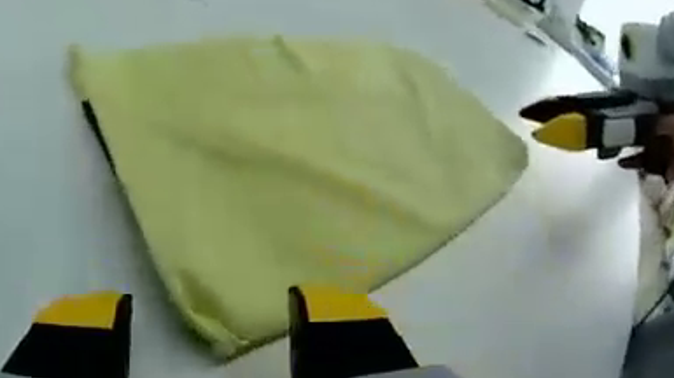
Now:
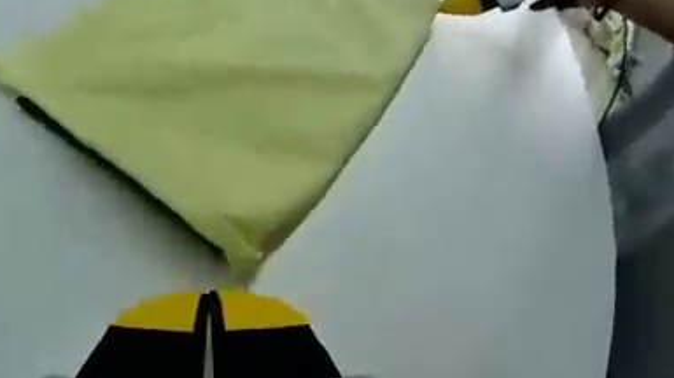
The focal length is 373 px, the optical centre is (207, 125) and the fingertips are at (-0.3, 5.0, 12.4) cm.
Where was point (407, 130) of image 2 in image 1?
[440, 286]
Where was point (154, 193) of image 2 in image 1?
[155, 260]
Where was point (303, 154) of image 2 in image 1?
[327, 278]
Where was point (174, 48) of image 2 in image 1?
[250, 115]
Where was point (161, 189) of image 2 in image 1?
[162, 260]
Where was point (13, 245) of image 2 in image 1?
[15, 245]
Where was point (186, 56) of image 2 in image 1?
[261, 131]
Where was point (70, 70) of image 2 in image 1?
[142, 97]
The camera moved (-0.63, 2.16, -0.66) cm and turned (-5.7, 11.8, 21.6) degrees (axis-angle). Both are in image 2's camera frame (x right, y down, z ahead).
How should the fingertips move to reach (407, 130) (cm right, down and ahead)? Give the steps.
Match in image 1: (440, 286)
Lens distortion: too large to triangulate
Depth ≈ 20.7 cm
Right of the camera ≈ 12.3 cm
Down from the camera ≈ 0.3 cm
Offset = (right, down, depth) - fingertips = (12.3, 0.3, 20.7) - (-0.3, 5.0, 12.4) = (12.6, -4.7, 8.3) cm
Between the fingers? no
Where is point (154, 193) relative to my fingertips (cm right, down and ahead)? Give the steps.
Match in image 1: (155, 260)
Lens distortion: too large to triangulate
Depth ≈ 15.9 cm
Right of the camera = (x - centre x) × depth / focal length = (154 - 207) × 15.9 / 373 = -2.3 cm
Down from the camera = (y - centre y) × depth / focal length = (193 - 125) × 15.9 / 373 = 2.9 cm
Offset = (right, down, depth) - fingertips = (-2.3, 2.9, 15.9) - (-0.3, 5.0, 12.4) = (-2.0, -2.1, 3.5) cm
Between the fingers? no
